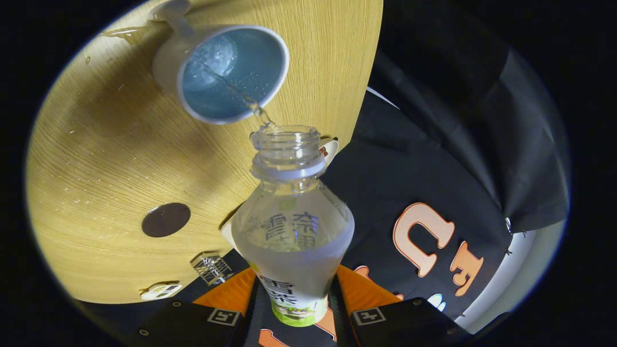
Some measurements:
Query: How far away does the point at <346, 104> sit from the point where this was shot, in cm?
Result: That's 48.6 centimetres.
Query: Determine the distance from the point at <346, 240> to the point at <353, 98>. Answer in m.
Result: Roughly 0.505 metres.
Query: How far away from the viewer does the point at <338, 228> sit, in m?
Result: Roughly 0.081 metres.
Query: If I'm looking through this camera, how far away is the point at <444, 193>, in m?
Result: It's about 0.737 metres away.
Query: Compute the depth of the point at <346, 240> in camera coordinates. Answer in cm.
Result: 8.2 centimetres or so.
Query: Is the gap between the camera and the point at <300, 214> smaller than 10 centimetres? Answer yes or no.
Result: yes
